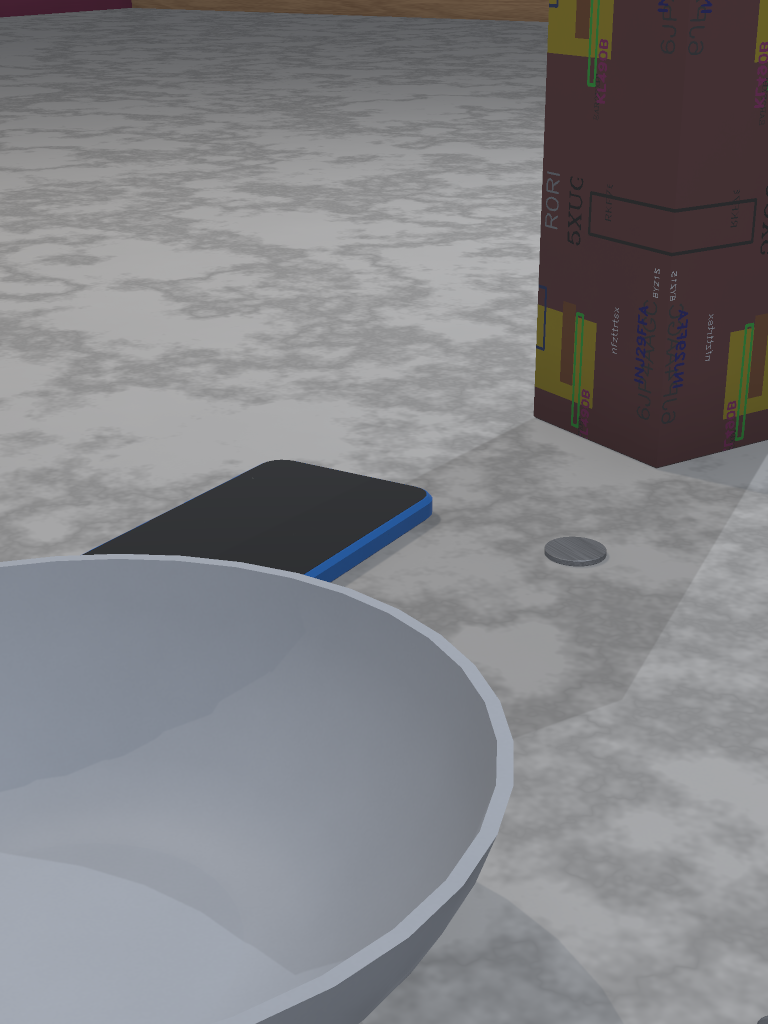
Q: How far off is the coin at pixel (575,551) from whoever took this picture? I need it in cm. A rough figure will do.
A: 47
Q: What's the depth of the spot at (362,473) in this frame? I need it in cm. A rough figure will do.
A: 54
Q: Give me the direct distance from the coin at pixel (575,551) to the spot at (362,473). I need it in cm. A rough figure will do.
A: 10
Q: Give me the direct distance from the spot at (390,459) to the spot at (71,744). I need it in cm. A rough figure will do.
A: 24
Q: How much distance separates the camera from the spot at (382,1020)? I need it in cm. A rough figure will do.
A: 27
